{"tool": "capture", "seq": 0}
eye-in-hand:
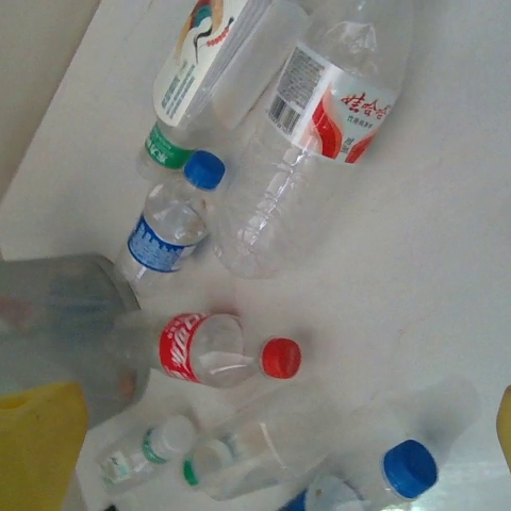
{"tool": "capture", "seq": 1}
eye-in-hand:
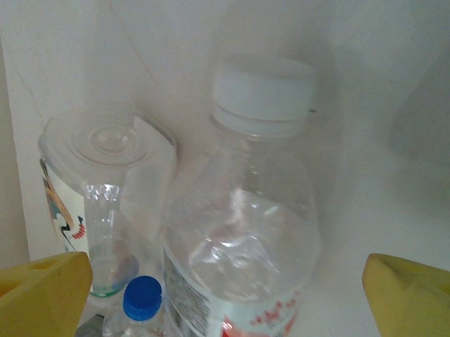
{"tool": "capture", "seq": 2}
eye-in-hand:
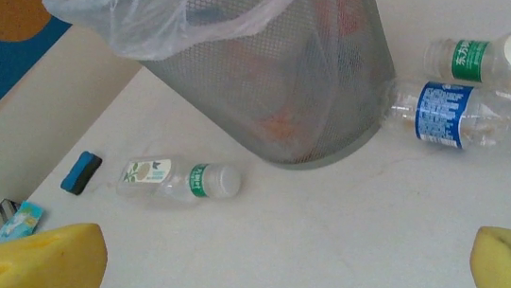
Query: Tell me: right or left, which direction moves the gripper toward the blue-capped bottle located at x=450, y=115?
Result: right
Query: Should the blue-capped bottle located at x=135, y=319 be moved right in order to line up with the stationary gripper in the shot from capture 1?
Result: yes
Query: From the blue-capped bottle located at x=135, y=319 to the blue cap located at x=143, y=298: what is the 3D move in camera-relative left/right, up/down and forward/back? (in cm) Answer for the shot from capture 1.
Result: right by 0.6 cm, up by 1.5 cm and forward by 0.2 cm
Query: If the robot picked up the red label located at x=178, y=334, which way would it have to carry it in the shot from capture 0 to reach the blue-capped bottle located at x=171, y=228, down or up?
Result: up
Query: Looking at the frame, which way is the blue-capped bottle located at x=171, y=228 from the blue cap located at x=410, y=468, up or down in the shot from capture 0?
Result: up
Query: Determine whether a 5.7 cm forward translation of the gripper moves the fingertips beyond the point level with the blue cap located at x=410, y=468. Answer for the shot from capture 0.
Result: no
